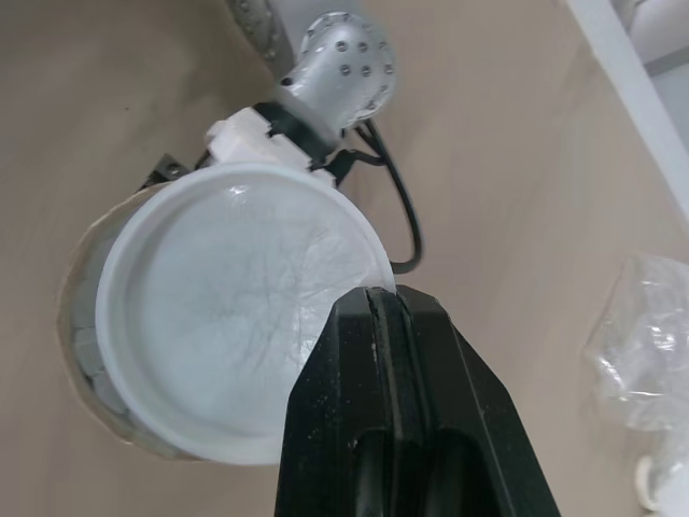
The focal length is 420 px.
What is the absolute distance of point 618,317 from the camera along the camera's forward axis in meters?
0.480

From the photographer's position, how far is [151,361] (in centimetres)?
9.6

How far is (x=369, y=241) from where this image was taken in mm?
109

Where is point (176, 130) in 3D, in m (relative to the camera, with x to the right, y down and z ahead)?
(-0.097, -0.073, 0.238)

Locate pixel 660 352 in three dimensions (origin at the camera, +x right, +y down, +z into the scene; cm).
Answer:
(34.1, 10.2, 44.9)

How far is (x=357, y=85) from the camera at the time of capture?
0.706ft

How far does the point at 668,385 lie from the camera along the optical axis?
17.21 inches

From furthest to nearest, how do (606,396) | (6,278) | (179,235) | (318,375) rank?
(606,396) → (6,278) → (179,235) → (318,375)

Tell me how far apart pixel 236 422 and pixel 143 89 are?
0.666ft

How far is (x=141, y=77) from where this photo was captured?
0.752 feet

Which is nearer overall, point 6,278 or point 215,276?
point 215,276

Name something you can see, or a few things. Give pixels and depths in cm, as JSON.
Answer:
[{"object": "lid", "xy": [231, 324], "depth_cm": 10.5}]

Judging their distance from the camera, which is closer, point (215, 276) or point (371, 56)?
point (215, 276)

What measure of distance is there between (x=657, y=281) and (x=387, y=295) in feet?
1.836

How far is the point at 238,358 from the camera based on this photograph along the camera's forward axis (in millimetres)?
104

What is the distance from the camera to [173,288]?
0.325 feet
